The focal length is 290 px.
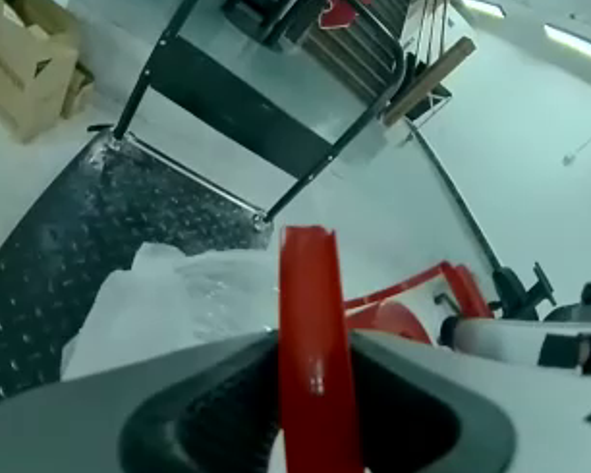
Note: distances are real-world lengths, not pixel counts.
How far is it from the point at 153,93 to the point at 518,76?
426.0 centimetres

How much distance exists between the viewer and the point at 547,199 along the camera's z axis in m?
2.29

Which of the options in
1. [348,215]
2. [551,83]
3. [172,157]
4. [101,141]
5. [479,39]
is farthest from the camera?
[479,39]

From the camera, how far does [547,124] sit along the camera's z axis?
243.8cm

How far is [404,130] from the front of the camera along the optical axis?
3385 millimetres

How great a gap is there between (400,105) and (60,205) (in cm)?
303.7

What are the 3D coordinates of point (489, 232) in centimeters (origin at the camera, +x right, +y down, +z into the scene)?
(203.7, 1.3, 272.4)

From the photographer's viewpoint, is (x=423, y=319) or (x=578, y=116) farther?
(x=578, y=116)

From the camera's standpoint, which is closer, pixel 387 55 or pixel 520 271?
pixel 520 271

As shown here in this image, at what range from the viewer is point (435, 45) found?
2974 mm

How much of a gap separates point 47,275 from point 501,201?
352.9 cm

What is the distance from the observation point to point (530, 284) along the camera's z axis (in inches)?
87.33

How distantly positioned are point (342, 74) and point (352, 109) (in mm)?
644

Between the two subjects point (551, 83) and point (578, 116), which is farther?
point (551, 83)

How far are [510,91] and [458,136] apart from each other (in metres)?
0.93

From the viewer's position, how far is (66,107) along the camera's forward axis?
74.7 cm

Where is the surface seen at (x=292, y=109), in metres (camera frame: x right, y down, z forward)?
(-0.022, -0.719, 1.540)

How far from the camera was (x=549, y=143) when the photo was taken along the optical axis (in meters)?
2.38

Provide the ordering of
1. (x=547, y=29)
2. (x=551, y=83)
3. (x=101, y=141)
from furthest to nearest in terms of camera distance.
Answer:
(x=551, y=83), (x=547, y=29), (x=101, y=141)

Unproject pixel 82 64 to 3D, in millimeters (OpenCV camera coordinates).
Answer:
(-702, -525, 722)

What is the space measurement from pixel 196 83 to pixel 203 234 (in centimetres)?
38.0

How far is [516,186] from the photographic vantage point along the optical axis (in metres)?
2.61

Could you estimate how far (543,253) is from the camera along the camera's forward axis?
7.199 ft
